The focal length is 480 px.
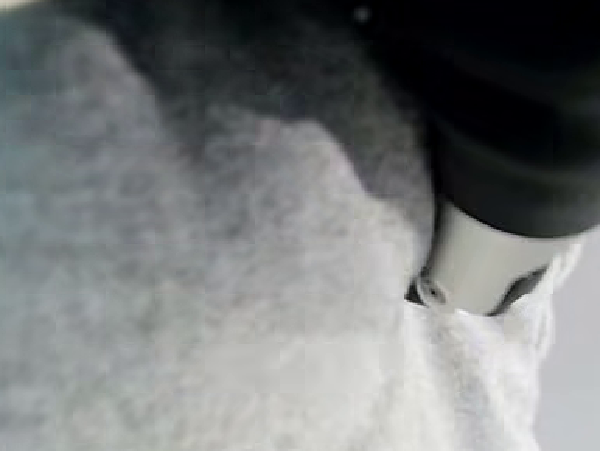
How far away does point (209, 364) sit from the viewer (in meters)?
0.065

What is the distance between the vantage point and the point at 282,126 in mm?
72

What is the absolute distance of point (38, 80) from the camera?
63 mm

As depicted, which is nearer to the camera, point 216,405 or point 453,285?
point 216,405

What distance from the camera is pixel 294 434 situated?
7.1cm

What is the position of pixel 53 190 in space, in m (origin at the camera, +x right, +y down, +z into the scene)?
(-0.032, -0.005, 0.061)

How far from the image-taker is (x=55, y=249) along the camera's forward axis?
2.35 inches

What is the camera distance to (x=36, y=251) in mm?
59

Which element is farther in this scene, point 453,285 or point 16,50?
point 453,285

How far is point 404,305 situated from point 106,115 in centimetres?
6.0

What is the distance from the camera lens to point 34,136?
0.204 ft

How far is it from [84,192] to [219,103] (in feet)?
0.074

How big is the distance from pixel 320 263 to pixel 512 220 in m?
0.031

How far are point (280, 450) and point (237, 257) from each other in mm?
29

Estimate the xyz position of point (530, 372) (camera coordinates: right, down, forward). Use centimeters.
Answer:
(6.0, 3.9, 13.2)

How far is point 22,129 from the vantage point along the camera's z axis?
0.203 feet

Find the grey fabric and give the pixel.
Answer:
(146, 392)

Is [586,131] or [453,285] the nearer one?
[586,131]
